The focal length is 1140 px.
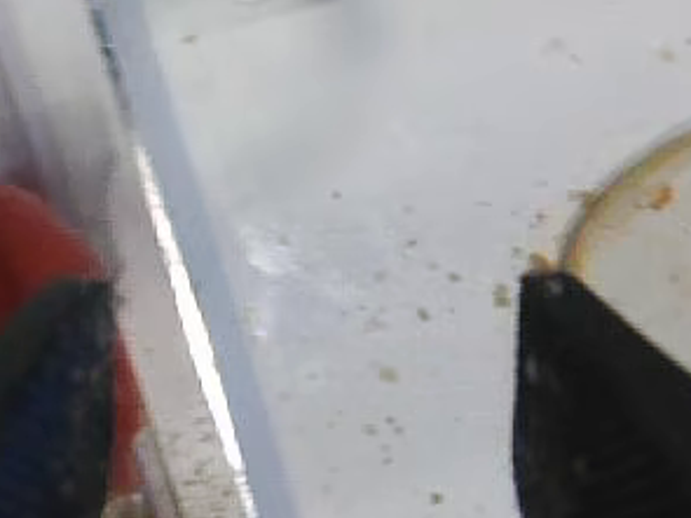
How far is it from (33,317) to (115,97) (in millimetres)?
157

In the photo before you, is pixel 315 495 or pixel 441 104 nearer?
pixel 441 104

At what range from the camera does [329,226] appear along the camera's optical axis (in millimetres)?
272

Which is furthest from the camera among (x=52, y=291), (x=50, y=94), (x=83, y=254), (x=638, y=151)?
(x=638, y=151)

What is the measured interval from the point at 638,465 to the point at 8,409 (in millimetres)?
47

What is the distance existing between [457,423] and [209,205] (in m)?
0.082

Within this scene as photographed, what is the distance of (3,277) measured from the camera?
0.665 ft

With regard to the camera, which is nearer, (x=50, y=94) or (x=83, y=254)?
(x=83, y=254)

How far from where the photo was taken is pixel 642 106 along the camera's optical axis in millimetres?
277

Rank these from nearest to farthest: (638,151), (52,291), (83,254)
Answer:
(52,291), (83,254), (638,151)

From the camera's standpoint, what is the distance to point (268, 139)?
264mm

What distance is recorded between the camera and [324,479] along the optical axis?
0.946 feet

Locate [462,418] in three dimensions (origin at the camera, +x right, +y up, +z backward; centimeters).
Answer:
(2.8, -3.8, -29.0)

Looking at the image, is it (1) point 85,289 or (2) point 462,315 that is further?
(2) point 462,315

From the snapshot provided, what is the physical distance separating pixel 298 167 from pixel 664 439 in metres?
0.186

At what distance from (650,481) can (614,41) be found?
20.3 centimetres

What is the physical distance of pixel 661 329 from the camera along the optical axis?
0.959 ft

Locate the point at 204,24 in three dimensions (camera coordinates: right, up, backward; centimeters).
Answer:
(-3.2, 5.3, -25.4)

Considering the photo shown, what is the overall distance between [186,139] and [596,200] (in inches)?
3.93

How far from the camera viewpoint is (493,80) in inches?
10.58

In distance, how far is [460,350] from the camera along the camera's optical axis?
285 mm

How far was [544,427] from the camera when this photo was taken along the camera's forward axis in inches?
4.36

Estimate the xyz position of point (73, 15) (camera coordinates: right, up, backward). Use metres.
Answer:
(-0.061, 0.054, -0.249)
